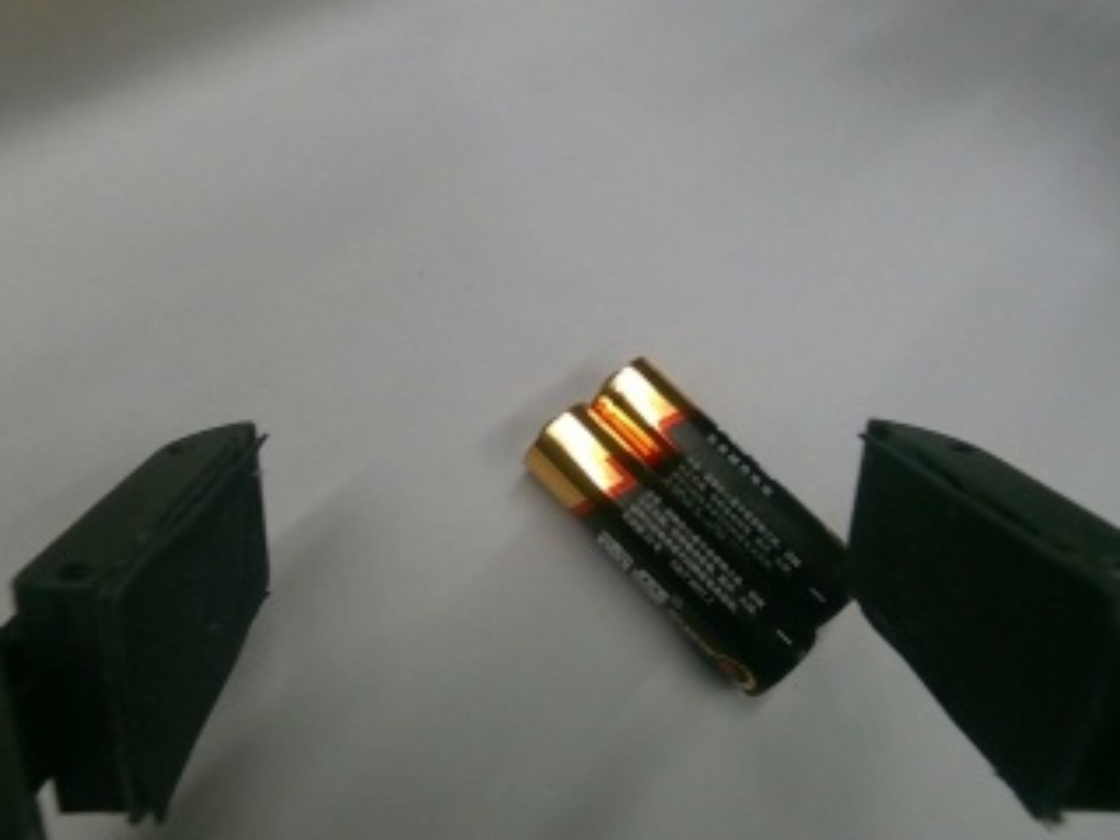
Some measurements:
1. Okay, and how long is the batteries at (691, 526)?
A) 0.09 m B) 0.05 m
B
